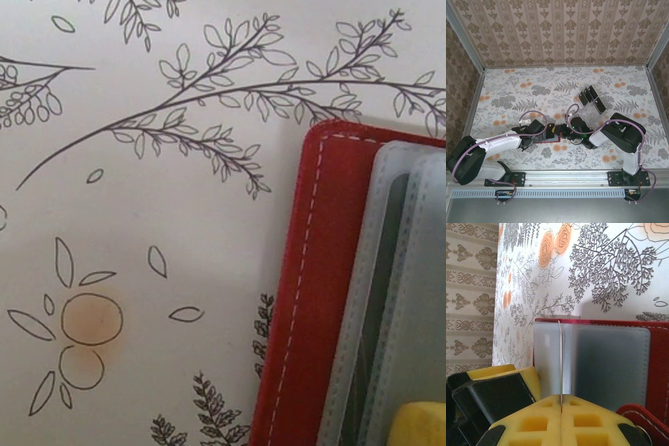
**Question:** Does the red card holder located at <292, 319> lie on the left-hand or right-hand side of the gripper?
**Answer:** Right.

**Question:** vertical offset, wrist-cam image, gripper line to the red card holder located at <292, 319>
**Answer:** 16 mm up.

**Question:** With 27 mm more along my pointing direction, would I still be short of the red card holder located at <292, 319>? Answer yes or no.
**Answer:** No.

